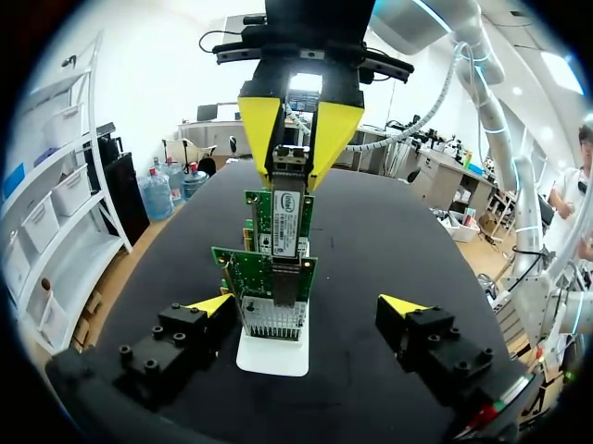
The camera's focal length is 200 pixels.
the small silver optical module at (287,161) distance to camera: 83mm
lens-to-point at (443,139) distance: 1667mm
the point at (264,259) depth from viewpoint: 115mm
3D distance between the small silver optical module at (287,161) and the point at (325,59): 81mm
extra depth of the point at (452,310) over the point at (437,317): 179mm
